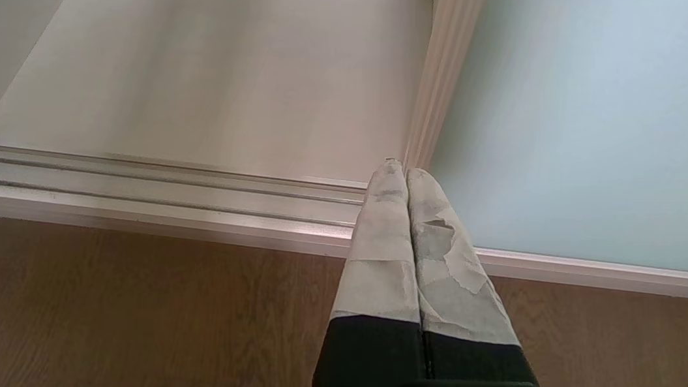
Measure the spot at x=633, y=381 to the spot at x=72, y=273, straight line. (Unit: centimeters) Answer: 92.7 cm
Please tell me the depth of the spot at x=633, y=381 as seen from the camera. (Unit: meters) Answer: 0.630 m
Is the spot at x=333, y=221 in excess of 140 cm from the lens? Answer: no
